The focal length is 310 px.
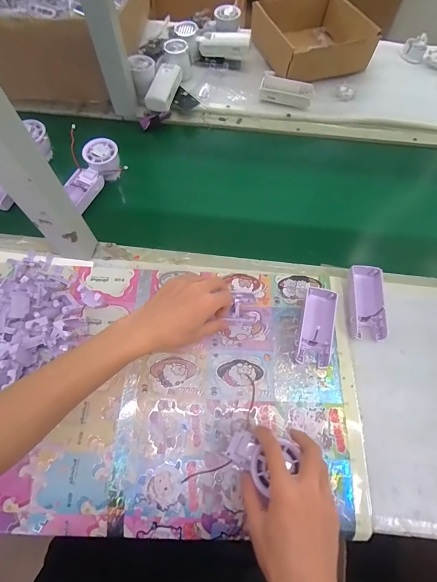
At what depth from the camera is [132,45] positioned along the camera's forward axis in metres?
0.64

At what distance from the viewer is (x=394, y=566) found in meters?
0.65

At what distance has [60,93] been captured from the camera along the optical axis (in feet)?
2.06

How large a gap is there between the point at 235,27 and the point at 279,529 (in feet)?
2.98

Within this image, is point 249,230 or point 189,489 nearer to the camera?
point 189,489

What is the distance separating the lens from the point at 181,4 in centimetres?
111.6

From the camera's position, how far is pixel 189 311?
13.89 inches

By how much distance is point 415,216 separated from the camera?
655mm

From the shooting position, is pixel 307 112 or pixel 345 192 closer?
pixel 307 112

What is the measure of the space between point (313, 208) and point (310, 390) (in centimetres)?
46.0

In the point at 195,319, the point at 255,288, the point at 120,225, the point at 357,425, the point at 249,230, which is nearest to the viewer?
the point at 195,319

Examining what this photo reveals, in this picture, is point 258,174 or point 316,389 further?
point 258,174

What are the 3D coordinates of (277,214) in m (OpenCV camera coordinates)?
(0.139, -0.183, 0.733)

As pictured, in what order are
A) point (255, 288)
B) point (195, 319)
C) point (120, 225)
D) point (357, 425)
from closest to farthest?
point (195, 319)
point (357, 425)
point (255, 288)
point (120, 225)

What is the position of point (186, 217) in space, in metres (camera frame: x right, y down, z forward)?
(-0.068, -0.156, 0.655)

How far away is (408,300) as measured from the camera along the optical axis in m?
0.46

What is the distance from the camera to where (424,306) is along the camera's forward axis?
465mm

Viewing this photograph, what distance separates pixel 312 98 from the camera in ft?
2.08

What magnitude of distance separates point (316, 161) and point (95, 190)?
1.540ft

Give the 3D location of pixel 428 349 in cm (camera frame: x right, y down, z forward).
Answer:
(30.0, 8.4, 44.0)

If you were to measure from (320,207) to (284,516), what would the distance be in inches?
24.29

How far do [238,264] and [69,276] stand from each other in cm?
26.0

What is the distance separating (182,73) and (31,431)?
2.213 feet
